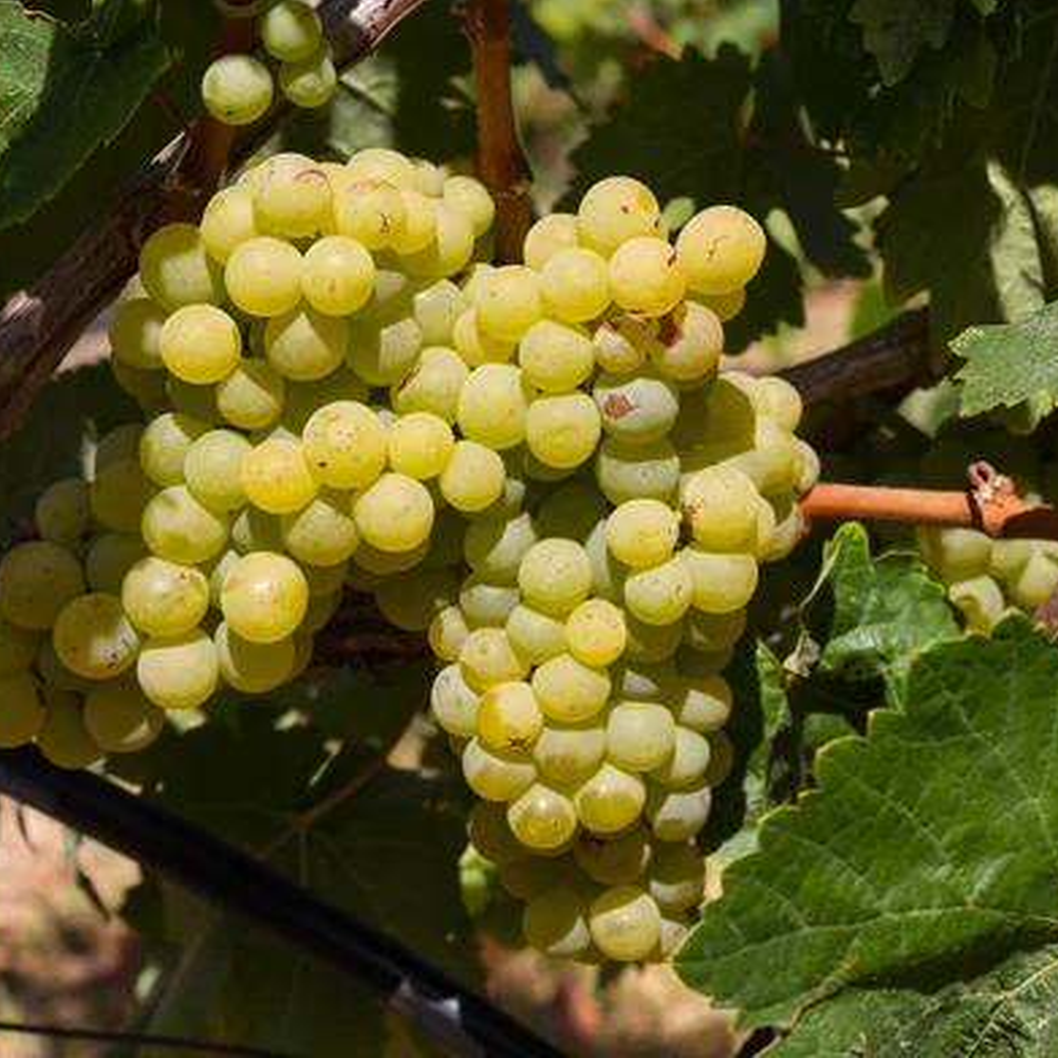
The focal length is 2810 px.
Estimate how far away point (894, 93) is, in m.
0.630
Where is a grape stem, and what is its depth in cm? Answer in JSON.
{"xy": [1037, 518], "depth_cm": 61.1}
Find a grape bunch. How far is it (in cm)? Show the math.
Pixel: (434, 507)
Edges: (109, 434), (750, 596)
Size in the image = √((750 − 109)² + (596 − 434)²) = 661 px
Real size ≈ 13.3 cm
Distance from the camera = focal length × real size ÷ size in the image = 2810 × 13.3 ÷ 661 = 56.5 cm
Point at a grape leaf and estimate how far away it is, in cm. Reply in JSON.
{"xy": [964, 872], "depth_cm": 56.0}
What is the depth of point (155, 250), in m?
0.560
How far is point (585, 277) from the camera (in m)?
0.548
